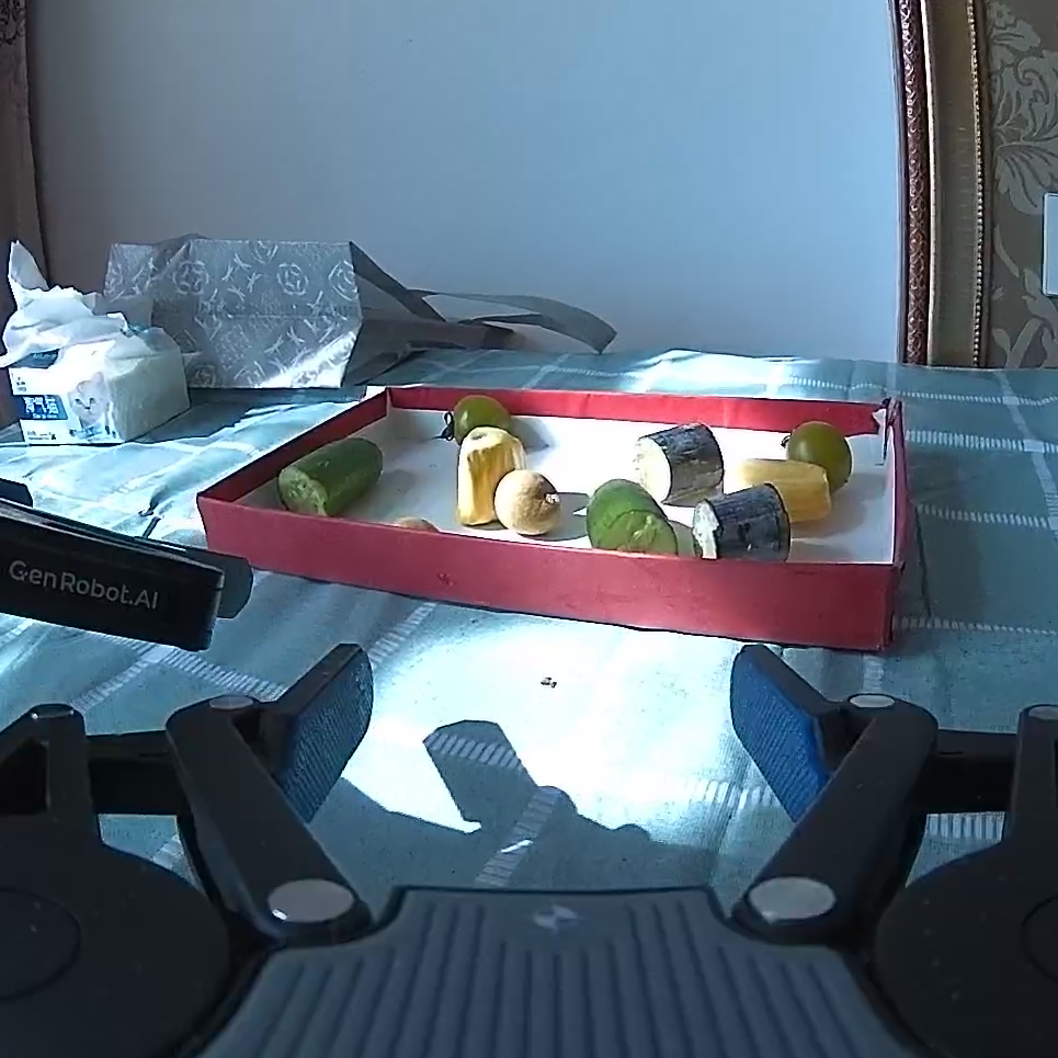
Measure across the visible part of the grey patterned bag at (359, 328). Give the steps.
True span ≈ 10.2 cm
Opposite edges: (357, 382), (362, 251)
Span in the image = sqrt((362 - 357)^2 + (382 - 251)^2) = 131 px
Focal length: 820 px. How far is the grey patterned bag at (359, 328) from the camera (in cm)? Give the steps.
Distance = focal length * true span / span in the image = 820 * 10.2 / 131 = 63.8 cm
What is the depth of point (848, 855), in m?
0.062
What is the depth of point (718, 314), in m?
0.813
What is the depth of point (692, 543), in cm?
35.5
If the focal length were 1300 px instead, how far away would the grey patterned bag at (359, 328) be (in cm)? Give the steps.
Distance = focal length * true span / span in the image = 1300 * 10.2 / 131 = 101.2 cm
